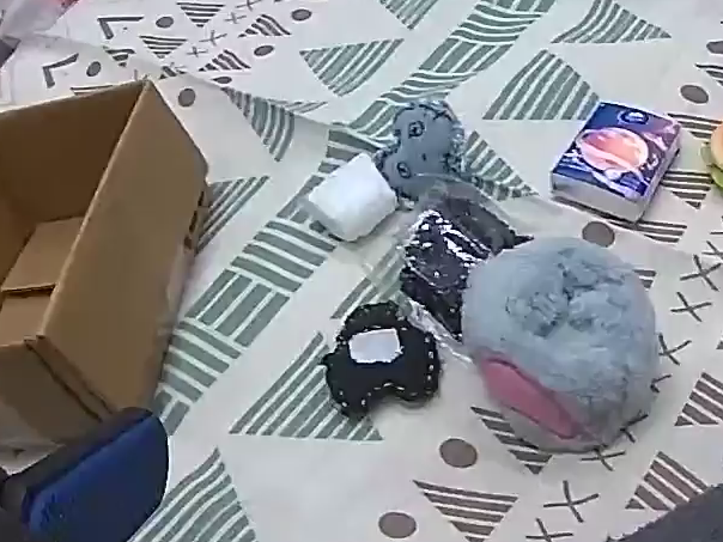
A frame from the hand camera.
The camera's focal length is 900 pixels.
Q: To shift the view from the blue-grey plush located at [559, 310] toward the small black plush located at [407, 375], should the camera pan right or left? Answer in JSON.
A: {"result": "left"}
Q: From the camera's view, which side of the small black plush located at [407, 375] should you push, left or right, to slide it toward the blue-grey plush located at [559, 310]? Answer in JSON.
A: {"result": "left"}
